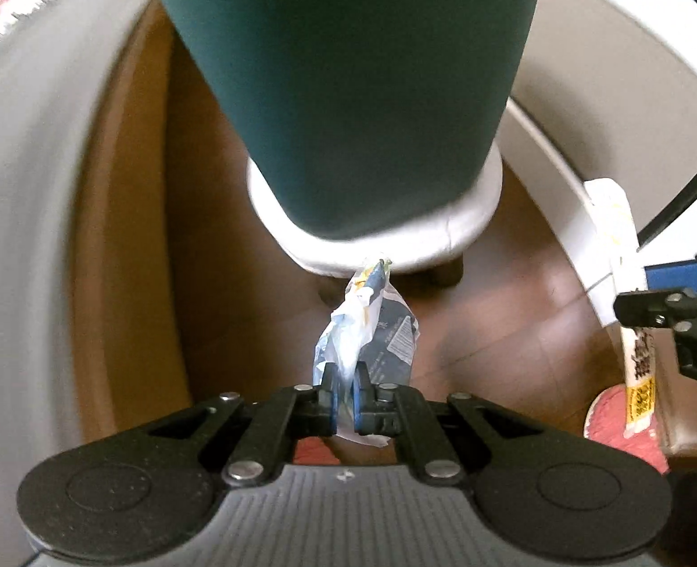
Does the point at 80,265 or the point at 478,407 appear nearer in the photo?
the point at 478,407

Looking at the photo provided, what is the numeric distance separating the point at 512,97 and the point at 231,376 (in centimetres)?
61.3

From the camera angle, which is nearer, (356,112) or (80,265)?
(356,112)

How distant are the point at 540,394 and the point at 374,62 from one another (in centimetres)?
47.0

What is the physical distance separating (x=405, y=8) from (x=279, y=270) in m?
0.42

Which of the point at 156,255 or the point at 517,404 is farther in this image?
the point at 517,404

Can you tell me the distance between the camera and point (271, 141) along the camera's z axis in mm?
184

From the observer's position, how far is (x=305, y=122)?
169 mm

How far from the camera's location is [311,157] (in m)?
0.20

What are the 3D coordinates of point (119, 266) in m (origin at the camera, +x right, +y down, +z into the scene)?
(-0.198, -0.016, 0.242)

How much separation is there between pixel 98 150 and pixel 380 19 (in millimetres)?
317

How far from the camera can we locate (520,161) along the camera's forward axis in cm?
48.3

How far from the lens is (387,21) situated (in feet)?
0.38

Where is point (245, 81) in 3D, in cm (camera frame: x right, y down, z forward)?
(-5.0, -9.9, 13.8)

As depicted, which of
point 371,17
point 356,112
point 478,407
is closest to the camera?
point 478,407

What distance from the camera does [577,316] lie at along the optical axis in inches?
17.36

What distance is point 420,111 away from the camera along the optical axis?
18.3 centimetres

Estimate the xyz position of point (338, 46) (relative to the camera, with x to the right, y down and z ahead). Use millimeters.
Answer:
(-4, -108, 125)

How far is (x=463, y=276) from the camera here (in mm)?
473

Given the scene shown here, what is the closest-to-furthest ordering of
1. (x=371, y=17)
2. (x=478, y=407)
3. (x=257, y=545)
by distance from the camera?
1. (x=257, y=545)
2. (x=478, y=407)
3. (x=371, y=17)

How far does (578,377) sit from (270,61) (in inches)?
21.40

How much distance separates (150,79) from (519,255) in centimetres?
66.7

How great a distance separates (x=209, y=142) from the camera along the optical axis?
0.60 m
